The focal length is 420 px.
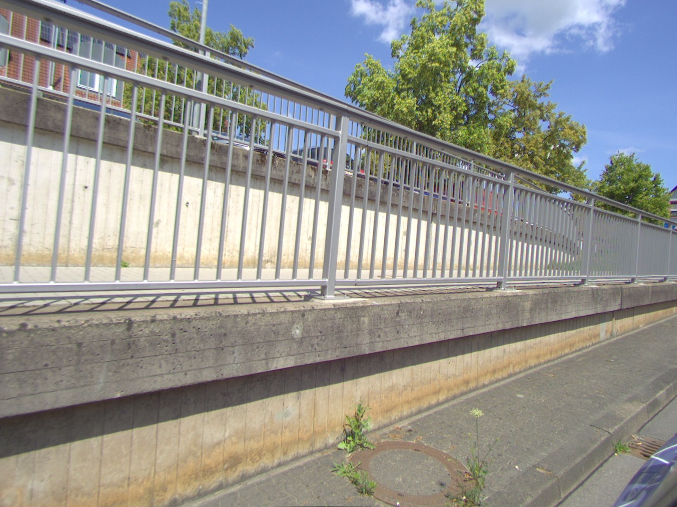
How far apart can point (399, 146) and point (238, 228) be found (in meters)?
3.65

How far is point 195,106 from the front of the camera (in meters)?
2.18

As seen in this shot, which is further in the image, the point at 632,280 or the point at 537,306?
the point at 632,280

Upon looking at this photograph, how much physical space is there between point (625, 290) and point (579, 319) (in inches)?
65.7

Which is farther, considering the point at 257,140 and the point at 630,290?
the point at 630,290

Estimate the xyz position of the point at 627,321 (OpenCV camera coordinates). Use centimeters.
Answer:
(477, 108, 710)

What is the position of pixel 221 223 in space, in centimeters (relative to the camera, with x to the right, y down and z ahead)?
(-172, -42, 611)

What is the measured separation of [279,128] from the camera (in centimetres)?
255

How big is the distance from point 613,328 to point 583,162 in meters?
19.8

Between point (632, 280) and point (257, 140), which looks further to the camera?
point (632, 280)

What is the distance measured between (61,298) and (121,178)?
355cm

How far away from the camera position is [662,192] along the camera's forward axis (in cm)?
3123

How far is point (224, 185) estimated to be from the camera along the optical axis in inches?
242

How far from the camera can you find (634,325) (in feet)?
24.2

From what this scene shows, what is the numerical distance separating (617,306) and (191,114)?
6.63 meters

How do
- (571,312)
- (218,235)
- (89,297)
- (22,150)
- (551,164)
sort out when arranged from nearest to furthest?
(89,297)
(22,150)
(571,312)
(218,235)
(551,164)

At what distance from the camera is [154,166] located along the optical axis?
5450 mm

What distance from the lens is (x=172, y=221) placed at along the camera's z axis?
5668mm

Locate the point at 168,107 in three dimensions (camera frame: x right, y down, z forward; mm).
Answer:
(-869, -715, 2104)

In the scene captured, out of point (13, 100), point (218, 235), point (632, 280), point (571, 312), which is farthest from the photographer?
point (632, 280)

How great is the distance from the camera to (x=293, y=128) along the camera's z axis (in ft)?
8.66

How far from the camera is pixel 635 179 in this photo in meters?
31.0

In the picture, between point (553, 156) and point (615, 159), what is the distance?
1371cm
